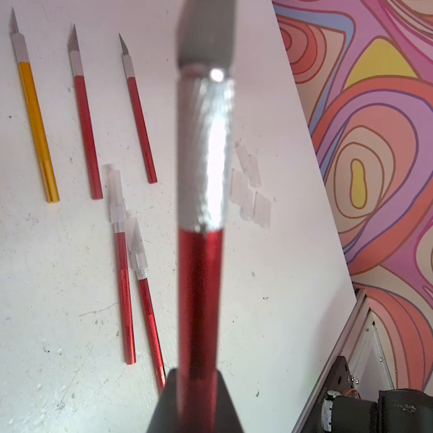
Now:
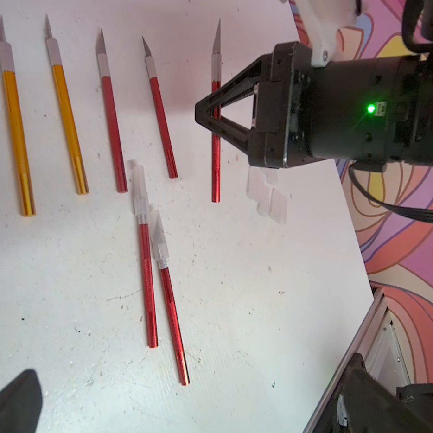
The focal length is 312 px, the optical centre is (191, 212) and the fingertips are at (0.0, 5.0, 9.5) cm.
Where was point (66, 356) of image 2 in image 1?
[33, 379]
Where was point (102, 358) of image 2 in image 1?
[74, 378]
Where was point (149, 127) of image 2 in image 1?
[127, 129]
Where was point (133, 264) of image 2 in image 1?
[108, 276]
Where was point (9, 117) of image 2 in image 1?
out of view
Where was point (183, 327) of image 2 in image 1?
[163, 339]
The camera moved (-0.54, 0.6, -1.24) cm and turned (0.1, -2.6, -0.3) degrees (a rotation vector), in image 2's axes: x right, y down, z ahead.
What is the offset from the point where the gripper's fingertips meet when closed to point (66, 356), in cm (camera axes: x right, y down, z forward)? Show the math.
In image 1: (33, 379)
Lens distortion: small
With the camera's turn undone = (33, 379) rotated by (-0.1, 2.6, 0.3) degrees = (49, 375)
Shift in y = 375 - 356 = 19 px
Pixels from centre = 375 - 212 = 163 px
Depth = (focal length × move down - pixels from centre × move ahead) / shift = (312 × 0.6 - 163 × (-1.24)) / 19 = (187.2 - (-202.12)) / 19 = 389.32 / 19 = 20.5 cm
Right of the camera ≈ -8.3 cm
Down from the camera ≈ 8.9 cm
From the fingertips = (right, down, depth) - fingertips = (-8.3, 8.9, 20.5) - (0.0, 5.0, 9.5) = (-8.3, 3.9, 11.0) cm
Would the fingertips close on that exact spot? no
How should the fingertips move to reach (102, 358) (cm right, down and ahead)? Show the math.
In image 1: (74, 378)
Lens distortion: small
With the camera's turn undone = (74, 378) rotated by (-0.1, 2.6, 0.3) degrees = (89, 375)
Shift in y = 375 - 358 = 17 px
Pixels from centre = 375 - 212 = 163 px
Depth = (focal length × move down - pixels from centre × move ahead) / shift = (312 × 0.6 - 163 × (-1.24)) / 17 = (187.2 - (-202.12)) / 17 = 389.32 / 17 = 22.9 cm
Right of the camera ≈ -6.6 cm
Down from the camera ≈ 10.1 cm
From the fingertips = (right, down, depth) - fingertips = (-6.6, 10.1, 22.9) - (0.0, 5.0, 9.5) = (-6.6, 5.1, 13.4) cm
Would the fingertips close on that exact spot? no
